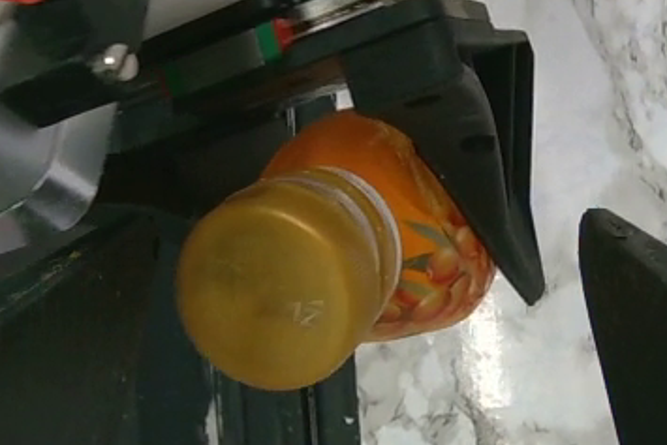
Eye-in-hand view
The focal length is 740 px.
width of the orange-gold cap (centimeters)?
Answer:
4.3 cm
how far the orange-gold cap at (x=280, y=276) from the bottle at (x=346, y=248)
I need it in centimeters.
Answer:
1.4 cm
